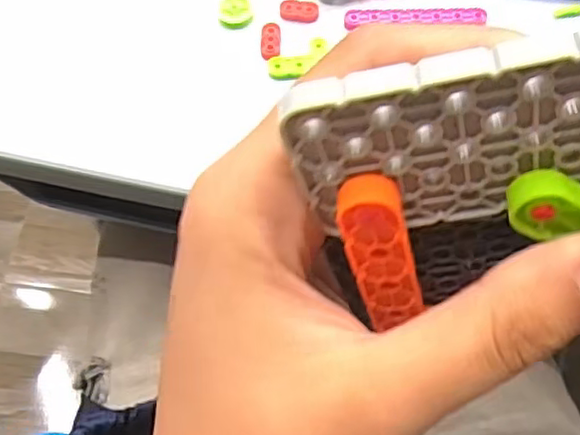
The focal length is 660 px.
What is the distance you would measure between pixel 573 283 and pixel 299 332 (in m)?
0.052

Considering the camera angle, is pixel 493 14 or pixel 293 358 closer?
pixel 293 358

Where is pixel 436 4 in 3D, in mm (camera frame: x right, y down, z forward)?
(91, -132, 406)

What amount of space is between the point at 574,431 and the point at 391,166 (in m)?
0.374

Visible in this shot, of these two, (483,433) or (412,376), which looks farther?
(483,433)

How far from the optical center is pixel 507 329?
11.7 cm

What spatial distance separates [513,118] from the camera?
114mm

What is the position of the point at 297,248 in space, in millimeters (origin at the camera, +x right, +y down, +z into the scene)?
(2, 6, 134)

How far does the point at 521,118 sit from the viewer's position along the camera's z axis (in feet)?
0.373

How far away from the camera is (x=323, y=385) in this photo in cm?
12.6

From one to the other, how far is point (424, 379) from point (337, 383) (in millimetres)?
16

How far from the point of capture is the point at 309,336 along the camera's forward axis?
130mm

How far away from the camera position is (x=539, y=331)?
0.116 meters

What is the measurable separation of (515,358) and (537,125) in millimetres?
42

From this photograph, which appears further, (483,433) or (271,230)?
(483,433)

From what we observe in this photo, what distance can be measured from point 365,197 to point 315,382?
3.7 centimetres

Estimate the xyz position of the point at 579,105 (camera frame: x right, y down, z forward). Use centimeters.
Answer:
(5.0, -1.9, 11.2)

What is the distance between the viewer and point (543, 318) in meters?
0.116

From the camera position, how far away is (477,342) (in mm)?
118

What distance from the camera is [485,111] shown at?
113 millimetres
